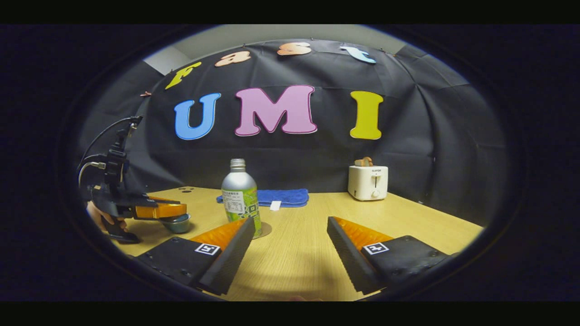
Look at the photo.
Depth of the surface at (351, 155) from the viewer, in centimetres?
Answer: 61.7 cm
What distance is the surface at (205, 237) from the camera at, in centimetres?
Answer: 8.9 cm
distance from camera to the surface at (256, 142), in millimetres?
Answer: 630 mm
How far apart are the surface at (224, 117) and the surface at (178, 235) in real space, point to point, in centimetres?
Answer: 59.6 cm
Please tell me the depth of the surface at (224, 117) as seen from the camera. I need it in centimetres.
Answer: 60.7 cm
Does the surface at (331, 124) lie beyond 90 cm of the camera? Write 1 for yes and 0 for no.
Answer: 0
